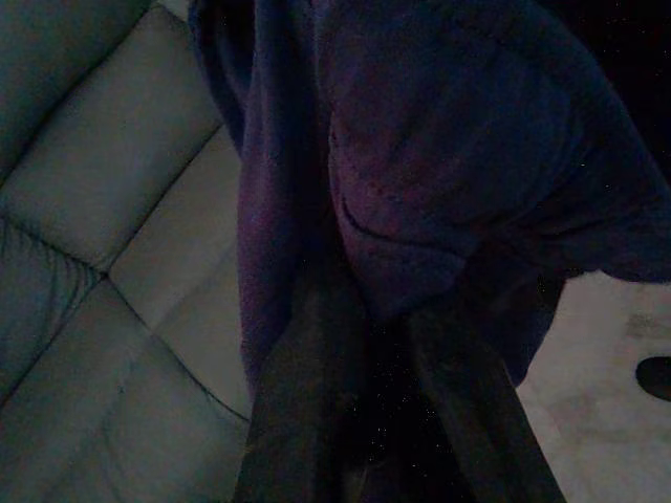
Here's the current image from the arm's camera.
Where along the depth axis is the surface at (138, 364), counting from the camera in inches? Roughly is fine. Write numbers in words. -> Twenty-three inches
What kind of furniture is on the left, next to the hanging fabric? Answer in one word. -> Sofa
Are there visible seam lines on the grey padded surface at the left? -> Yes, dark seam lines cross the grey padded surface.
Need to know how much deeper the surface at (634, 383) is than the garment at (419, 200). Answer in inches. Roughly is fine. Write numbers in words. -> Twenty-two inches
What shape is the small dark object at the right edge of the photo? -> The part of it that can be seen is rounded, like an oval.
